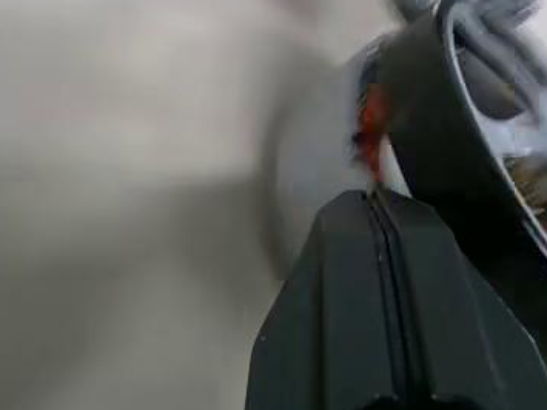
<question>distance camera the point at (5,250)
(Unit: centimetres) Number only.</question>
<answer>9.4</answer>
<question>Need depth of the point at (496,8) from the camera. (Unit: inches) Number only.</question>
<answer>6.3</answer>
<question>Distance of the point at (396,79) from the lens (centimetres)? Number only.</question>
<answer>10.9</answer>
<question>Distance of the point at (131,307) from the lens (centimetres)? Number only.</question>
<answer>10.3</answer>
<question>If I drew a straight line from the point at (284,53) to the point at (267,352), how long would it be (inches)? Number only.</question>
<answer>4.2</answer>
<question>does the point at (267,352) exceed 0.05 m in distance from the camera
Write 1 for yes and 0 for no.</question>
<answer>1</answer>
